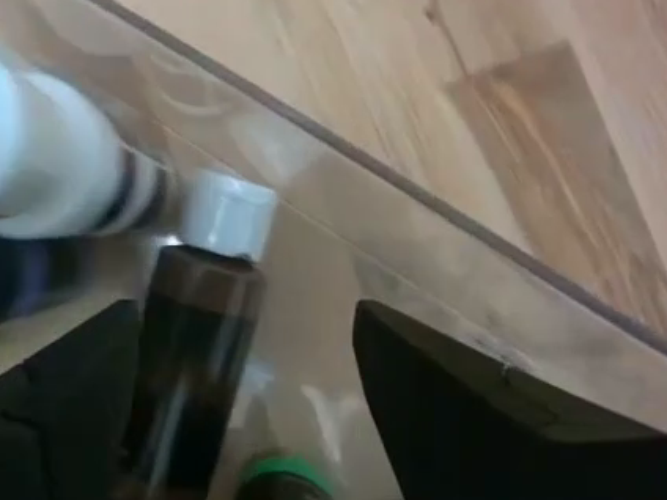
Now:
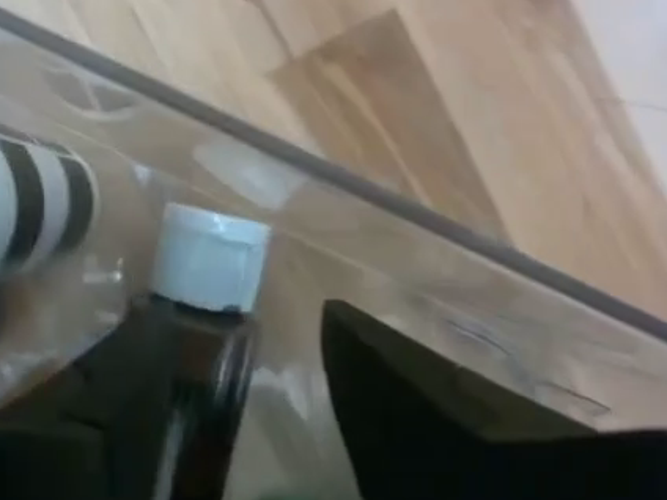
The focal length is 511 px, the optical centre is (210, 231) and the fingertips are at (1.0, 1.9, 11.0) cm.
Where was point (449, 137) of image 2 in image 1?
[607, 157]
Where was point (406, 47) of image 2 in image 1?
[575, 76]
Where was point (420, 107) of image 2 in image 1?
[582, 128]
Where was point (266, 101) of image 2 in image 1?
[439, 109]
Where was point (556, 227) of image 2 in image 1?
out of view
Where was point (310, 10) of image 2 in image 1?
[488, 34]
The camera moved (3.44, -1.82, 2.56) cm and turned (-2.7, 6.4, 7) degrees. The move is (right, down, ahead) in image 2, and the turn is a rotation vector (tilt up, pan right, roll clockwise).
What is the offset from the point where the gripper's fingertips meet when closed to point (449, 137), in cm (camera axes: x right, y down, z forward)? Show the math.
Match in image 1: (607, 157)
Lens distortion: too large to triangulate
Depth by eye ≈ 14.2 cm
Right of the camera = (x − centre x) × depth ÷ focal length = (449 − 210) × 14.2 ÷ 511 = 6.6 cm
Down from the camera = (y − centre y) × depth ÷ focal length = (137 − 231) × 14.2 ÷ 511 = -2.6 cm
From the fingertips = (right, down, depth) − fingertips = (6.6, -2.6, 14.2) − (1.0, 1.9, 11.0) = (5.6, -4.5, 3.2) cm
Would closing now pinch that exact spot? no
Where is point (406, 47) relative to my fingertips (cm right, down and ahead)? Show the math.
Match in image 1: (575, 76)
Lens distortion: small
Corrected for the turn = (575, 76) rotated by (2.7, -6.4, -7) degrees = (479, 23)
Shift in x = 479 − 406 = 73 px
Pixels from centre = 479 − 210 = 269 px
Depth = (focal length × move right − pixels from centre × move ahead) ÷ shift = (511 × 3.44 − 269 × 2.56) ÷ 73 = (1757.84 − 688.64) ÷ 73 = 1069.2 ÷ 73 = 14.6 cm
Right of the camera = (x − centre x) × depth ÷ focal length = (406 − 210) × 14.6 ÷ 511 = 5.6 cm
Down from the camera = (y − centre y) × depth ÷ focal length = (47 − 231) × 14.6 ÷ 511 = -5.3 cm
From the fingertips = (right, down, depth) − fingertips = (5.6, -5.3, 14.6) − (1.0, 1.9, 11.0) = (4.6, -7.2, 3.6) cm
Would closing now pinch that exact spot? no
